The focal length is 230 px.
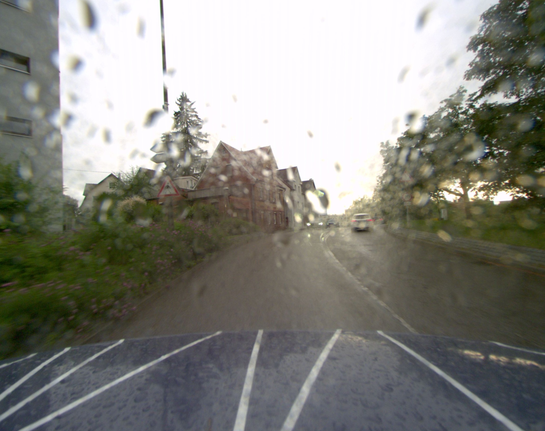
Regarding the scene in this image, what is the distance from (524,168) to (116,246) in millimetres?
13534

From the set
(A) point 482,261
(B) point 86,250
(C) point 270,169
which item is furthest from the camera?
(C) point 270,169

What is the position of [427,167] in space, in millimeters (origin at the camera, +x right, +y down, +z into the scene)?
(11800, -3701, 18276)

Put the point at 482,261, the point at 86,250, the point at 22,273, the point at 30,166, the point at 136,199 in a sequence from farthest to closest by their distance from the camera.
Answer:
the point at 136,199 → the point at 30,166 → the point at 482,261 → the point at 86,250 → the point at 22,273

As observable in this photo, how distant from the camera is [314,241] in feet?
46.0

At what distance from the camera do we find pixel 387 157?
2024 cm

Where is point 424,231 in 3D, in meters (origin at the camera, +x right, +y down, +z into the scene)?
(8.13, 0.83, 12.89)

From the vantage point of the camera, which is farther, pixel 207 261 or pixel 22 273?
pixel 207 261

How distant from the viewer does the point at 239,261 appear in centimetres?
840

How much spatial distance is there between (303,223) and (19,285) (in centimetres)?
3981

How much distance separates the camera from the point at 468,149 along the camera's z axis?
13.3 meters

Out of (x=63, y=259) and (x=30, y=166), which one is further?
(x=30, y=166)

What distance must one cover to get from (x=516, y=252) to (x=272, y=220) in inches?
919

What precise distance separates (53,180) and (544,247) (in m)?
17.7

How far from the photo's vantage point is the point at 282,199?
109 feet

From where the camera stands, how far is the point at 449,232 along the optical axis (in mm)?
11520

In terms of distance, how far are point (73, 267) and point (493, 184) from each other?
16968mm

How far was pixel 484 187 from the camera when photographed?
1088 centimetres

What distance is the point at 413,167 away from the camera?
17.6 metres

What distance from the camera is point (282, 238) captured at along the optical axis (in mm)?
17217

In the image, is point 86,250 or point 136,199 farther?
point 136,199

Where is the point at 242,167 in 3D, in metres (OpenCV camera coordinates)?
(-3.40, -5.39, 26.04)

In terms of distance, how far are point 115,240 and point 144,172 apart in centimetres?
2446
